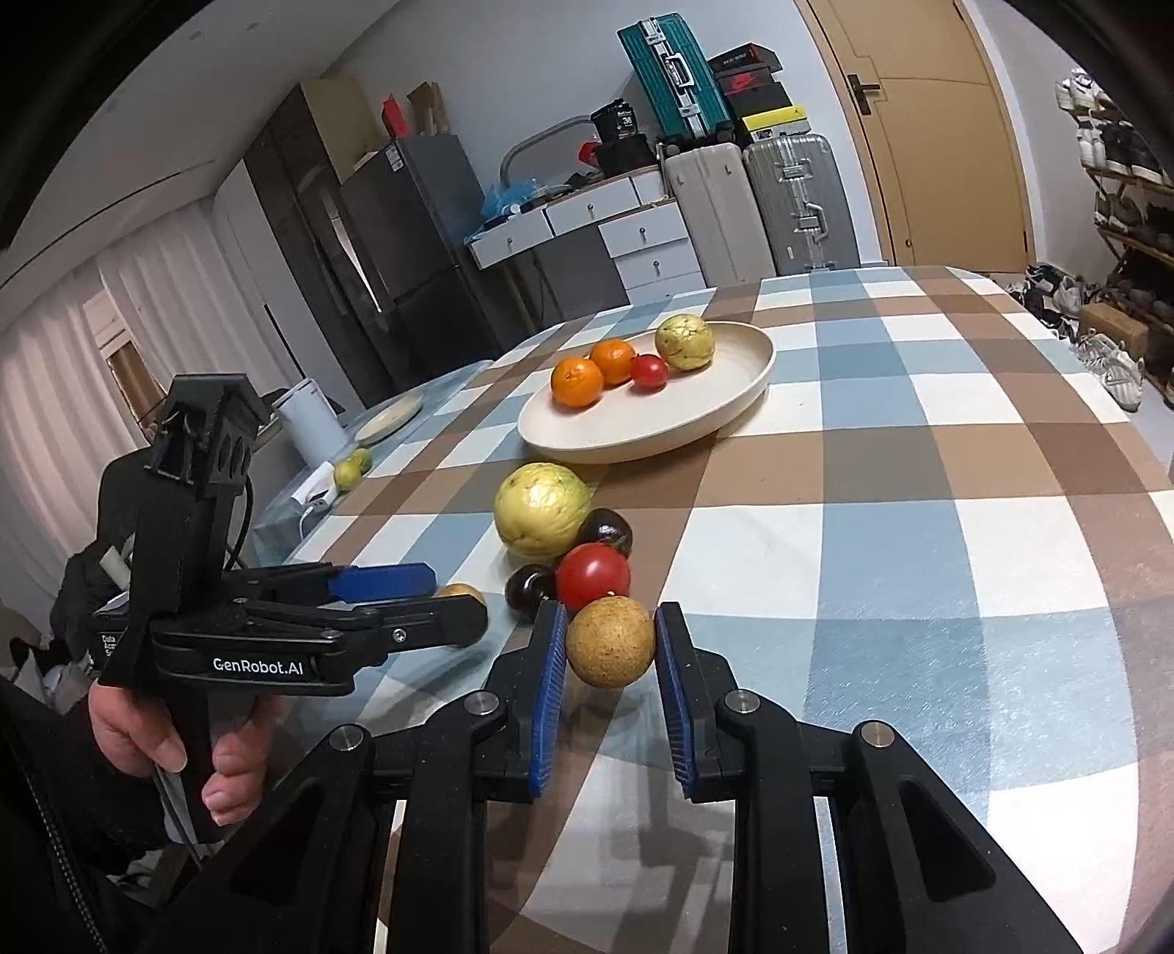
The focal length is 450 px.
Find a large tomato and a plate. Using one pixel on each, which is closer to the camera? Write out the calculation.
Large tomato: pixel (593, 571), depth: about 17.9 cm
Plate: pixel (401, 412), depth: about 97.5 cm
Compare the depths: 17.9 < 97.5
Answer: large tomato
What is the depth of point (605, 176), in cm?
157.9
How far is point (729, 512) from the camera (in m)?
0.215
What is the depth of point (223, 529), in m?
0.135
